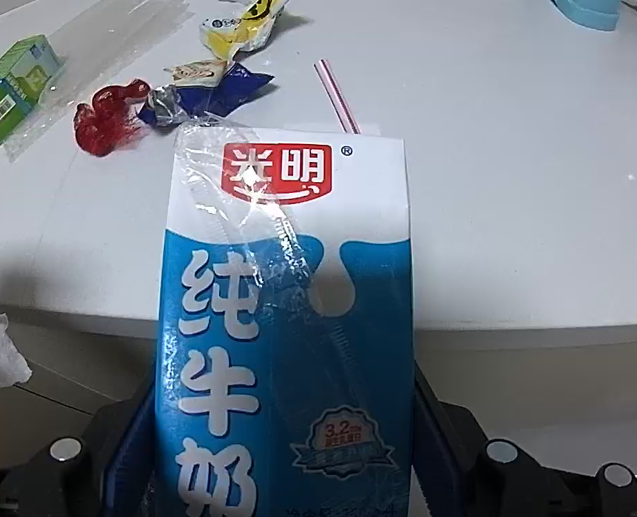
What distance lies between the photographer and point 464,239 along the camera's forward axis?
235mm

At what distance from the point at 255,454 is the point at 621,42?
1.746 feet

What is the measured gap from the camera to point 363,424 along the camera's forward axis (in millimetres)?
94

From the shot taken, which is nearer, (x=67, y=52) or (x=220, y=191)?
(x=220, y=191)

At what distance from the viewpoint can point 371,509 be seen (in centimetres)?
8.9

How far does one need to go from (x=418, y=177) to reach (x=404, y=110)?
6.3 cm

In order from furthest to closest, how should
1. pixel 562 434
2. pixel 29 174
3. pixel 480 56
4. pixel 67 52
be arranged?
pixel 562 434
pixel 67 52
pixel 480 56
pixel 29 174

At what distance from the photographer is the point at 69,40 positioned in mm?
387

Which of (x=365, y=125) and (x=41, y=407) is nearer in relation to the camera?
(x=365, y=125)

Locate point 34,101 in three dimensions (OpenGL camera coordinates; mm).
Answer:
(-275, 156, -328)

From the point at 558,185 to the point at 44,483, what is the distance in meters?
0.30

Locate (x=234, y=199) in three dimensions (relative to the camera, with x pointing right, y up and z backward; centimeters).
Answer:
(-2.1, 1.5, -10.5)

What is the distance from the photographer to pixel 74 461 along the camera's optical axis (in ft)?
0.21

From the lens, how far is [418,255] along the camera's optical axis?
232 millimetres

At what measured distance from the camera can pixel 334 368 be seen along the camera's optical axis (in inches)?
3.82

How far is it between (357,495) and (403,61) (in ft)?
1.05

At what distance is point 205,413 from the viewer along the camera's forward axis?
0.09 m

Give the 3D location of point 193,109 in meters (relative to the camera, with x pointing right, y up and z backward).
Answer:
(-0.080, 0.097, -0.257)

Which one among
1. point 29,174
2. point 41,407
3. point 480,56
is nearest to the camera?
point 29,174

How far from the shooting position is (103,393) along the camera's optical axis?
66.4cm

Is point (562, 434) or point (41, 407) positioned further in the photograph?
point (562, 434)

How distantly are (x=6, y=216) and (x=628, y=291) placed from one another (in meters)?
0.45

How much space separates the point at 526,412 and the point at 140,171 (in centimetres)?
100.4
